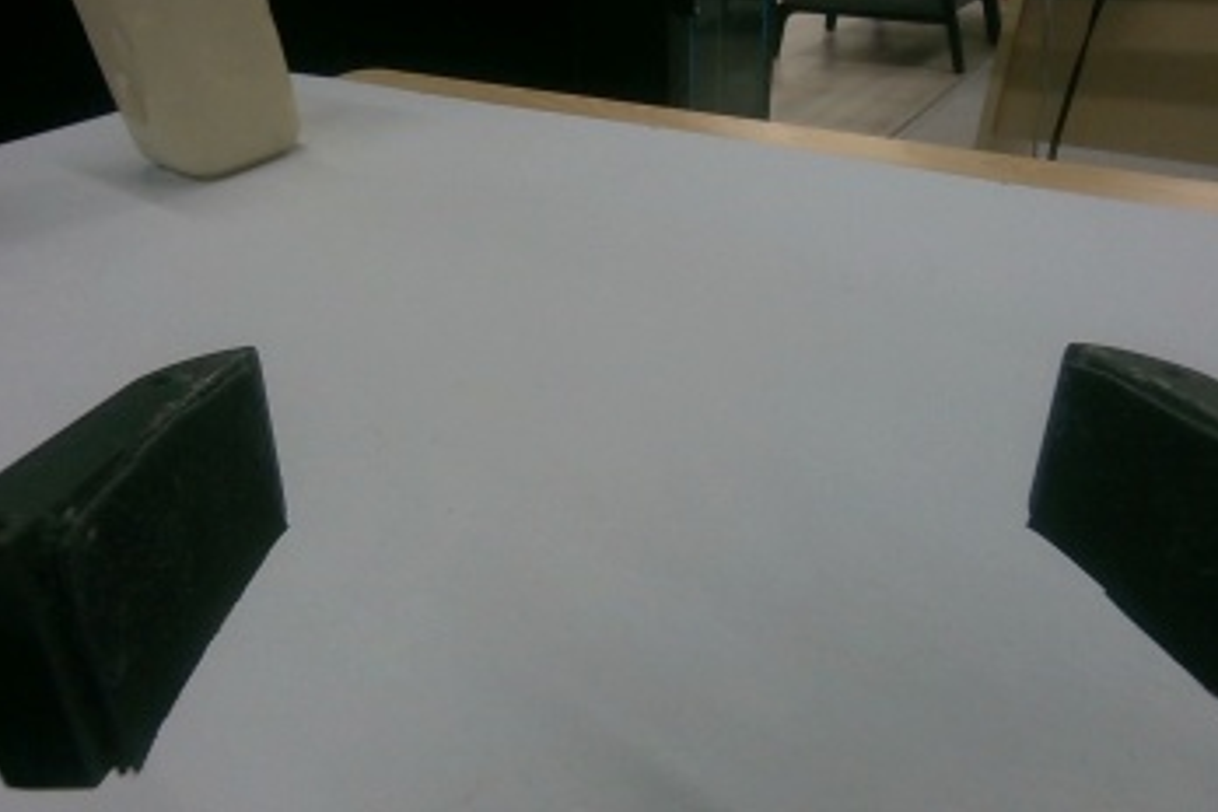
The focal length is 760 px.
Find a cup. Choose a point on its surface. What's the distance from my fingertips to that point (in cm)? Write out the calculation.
Where the fingertips would meet: at (661, 436), depth: about 11.2 cm
Cup: at (187, 64), depth: about 40.4 cm
Ahead = object depth - fingertip depth = 40.4 - 11.2 = 29.2 cm
Right of the fingertips: about -23.0 cm
Down from the fingertips: about -18.1 cm
Straight-line distance = sqrt(ahead^2 + right^2 + down^2) = sqrt(29.2^2 + (-23.0)^2 + (-18.1)^2) = 41.3 cm
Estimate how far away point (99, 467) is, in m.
0.063
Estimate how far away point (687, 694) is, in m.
0.162
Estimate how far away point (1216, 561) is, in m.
0.070
